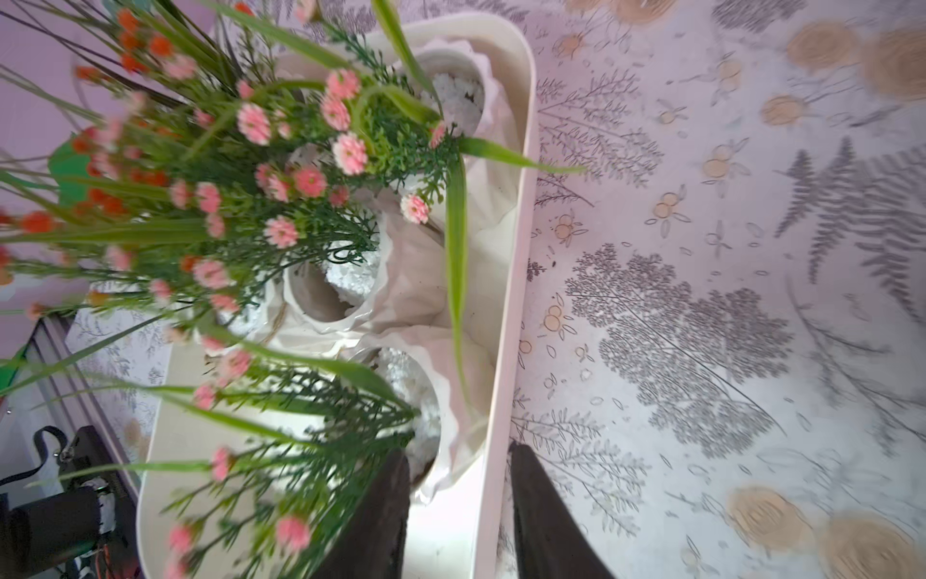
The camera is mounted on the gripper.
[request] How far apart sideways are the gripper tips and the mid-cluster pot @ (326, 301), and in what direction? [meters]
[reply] 0.090 m to the left.
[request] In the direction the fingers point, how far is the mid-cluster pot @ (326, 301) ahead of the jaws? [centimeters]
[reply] ~12.8 cm.
